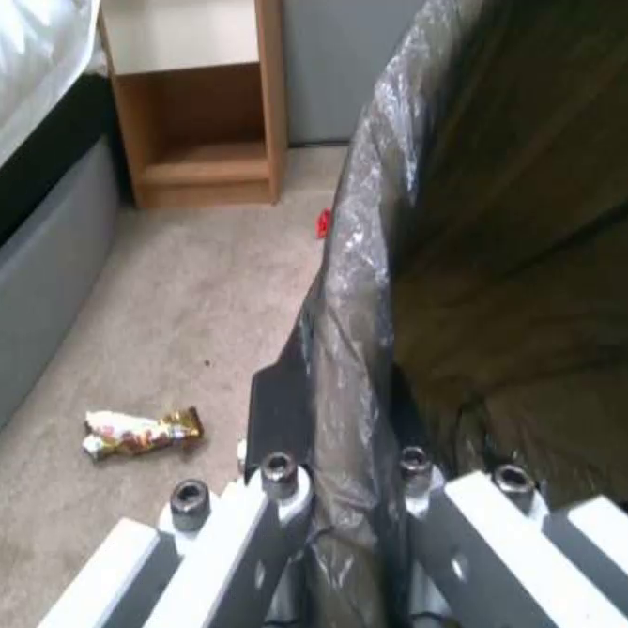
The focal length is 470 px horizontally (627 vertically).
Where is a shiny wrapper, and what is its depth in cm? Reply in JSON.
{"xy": [117, 433], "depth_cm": 72.3}
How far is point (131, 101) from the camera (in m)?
1.26
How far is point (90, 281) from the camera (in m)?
1.06
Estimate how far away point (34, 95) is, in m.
0.83
